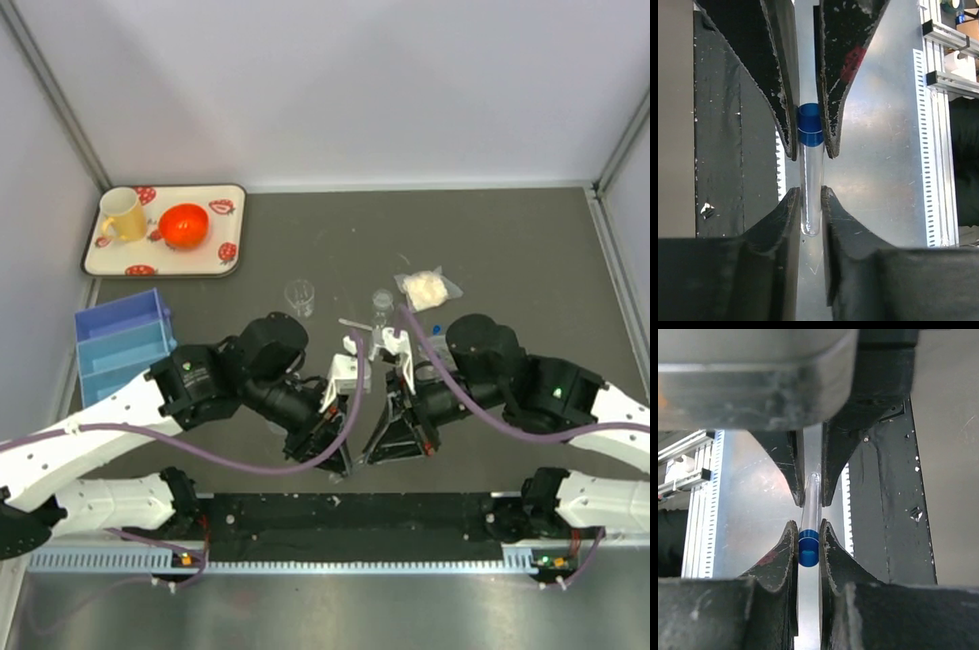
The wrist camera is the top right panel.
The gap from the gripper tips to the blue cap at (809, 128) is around 53 mm.
